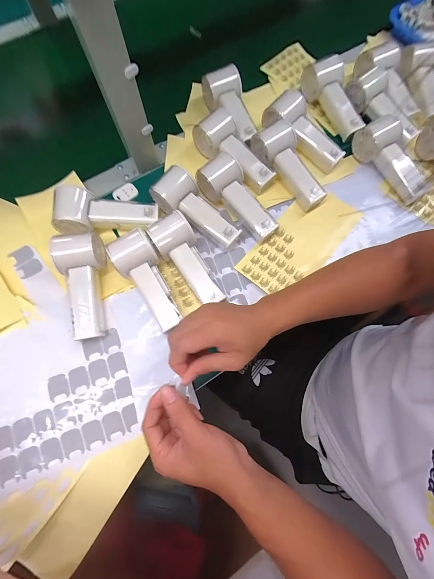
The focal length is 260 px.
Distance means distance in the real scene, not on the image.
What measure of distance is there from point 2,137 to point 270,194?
1202 mm

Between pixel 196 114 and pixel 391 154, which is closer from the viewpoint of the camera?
pixel 391 154

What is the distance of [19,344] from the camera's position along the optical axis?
361 mm

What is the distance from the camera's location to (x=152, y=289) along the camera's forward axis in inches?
14.40

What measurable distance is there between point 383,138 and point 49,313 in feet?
1.987

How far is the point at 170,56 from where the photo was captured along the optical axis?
72.9cm

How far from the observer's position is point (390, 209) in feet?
1.455

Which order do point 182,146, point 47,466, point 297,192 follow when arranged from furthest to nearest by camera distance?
point 182,146
point 297,192
point 47,466

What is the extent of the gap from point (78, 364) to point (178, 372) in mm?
182

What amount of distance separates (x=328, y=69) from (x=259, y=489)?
2.190 ft

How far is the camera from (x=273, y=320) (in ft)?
0.964

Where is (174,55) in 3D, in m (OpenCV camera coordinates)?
(-0.114, -0.630, 0.720)

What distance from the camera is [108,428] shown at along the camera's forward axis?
336 mm

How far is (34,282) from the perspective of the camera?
1.288 feet

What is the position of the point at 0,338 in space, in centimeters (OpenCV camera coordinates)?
(-29.9, 6.8, 36.1)

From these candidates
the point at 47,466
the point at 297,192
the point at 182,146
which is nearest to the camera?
the point at 47,466

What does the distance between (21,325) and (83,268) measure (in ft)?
0.405

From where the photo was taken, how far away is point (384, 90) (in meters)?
0.480

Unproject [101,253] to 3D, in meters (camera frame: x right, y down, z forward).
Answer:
(-0.171, -0.053, 0.389)

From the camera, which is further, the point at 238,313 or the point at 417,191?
the point at 417,191

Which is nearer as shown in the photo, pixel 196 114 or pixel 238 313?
pixel 238 313

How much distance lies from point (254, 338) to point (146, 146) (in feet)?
1.127

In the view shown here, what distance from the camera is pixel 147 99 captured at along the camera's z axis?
0.915 metres
